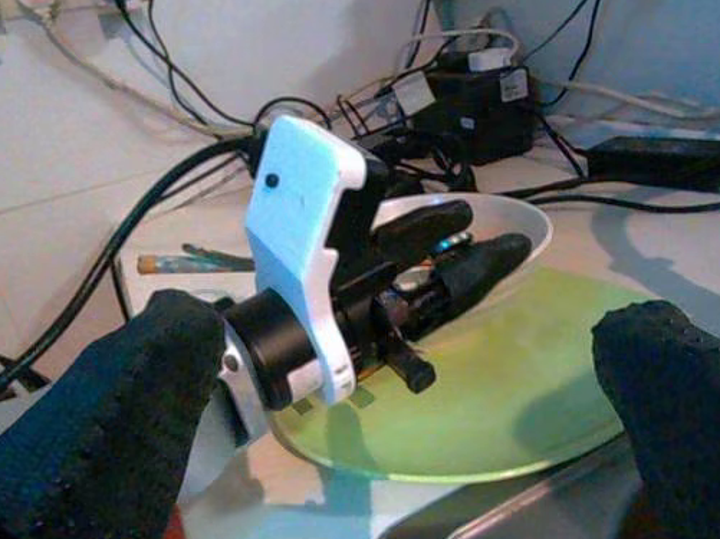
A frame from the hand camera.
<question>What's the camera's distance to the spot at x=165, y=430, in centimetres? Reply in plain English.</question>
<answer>The spot at x=165, y=430 sits 8.2 cm from the camera.</answer>
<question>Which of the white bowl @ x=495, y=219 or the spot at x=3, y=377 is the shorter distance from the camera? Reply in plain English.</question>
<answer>In the depth comparison of the white bowl @ x=495, y=219 and the spot at x=3, y=377, the closer one is the spot at x=3, y=377.</answer>
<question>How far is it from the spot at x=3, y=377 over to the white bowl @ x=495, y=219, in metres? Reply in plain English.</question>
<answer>Straight-line distance, the spot at x=3, y=377 to the white bowl @ x=495, y=219: 0.281 m.</answer>
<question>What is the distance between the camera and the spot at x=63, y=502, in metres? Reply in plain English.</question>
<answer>The z-distance from the camera to the spot at x=63, y=502 is 0.062 m.</answer>
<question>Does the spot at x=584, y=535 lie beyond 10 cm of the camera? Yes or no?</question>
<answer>Yes</answer>
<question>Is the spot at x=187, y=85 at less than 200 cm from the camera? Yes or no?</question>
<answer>Yes</answer>
